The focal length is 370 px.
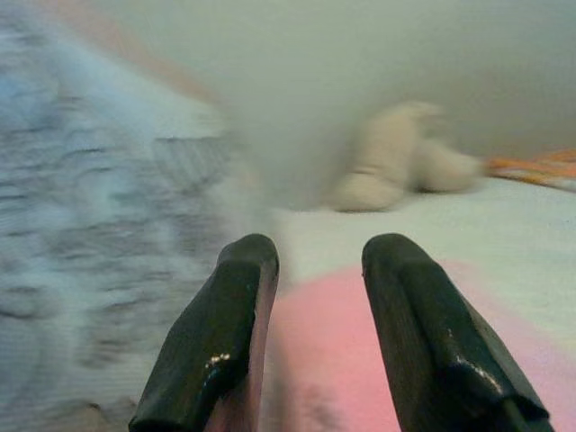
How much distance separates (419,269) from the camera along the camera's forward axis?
0.076 m

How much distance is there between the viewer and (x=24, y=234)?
137 millimetres

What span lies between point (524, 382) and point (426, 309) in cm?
2.0

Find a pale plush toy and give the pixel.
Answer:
(386, 153)

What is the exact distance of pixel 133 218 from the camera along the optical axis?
194 millimetres

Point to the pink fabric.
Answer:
(314, 360)

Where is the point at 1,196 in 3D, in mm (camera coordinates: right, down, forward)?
(-109, -9, 137)

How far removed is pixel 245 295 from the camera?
2.67 inches

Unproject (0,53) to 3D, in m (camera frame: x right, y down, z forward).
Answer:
(-0.130, -0.075, 0.164)

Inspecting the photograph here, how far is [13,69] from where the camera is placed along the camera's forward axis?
0.543ft

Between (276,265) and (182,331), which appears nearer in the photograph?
(182,331)

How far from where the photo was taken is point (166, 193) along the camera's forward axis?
0.779ft

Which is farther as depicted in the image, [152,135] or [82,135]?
[152,135]

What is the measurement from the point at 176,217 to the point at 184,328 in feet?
0.588

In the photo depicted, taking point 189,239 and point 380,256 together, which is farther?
point 189,239

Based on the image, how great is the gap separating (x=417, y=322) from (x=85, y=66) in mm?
246

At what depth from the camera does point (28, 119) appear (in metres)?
0.162

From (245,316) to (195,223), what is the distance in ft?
0.655

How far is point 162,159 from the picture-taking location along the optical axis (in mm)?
255
